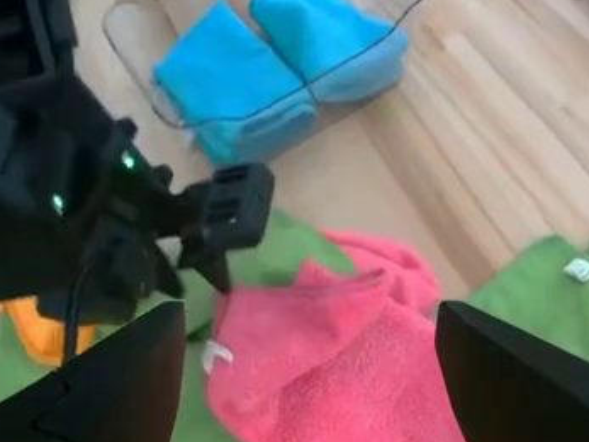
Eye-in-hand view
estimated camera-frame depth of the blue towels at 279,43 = 53 centimetres
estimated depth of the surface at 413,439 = 39 centimetres
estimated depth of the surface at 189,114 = 50 centimetres
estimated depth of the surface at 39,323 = 42 centimetres
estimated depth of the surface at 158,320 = 9 centimetres
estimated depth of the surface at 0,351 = 42 centimetres
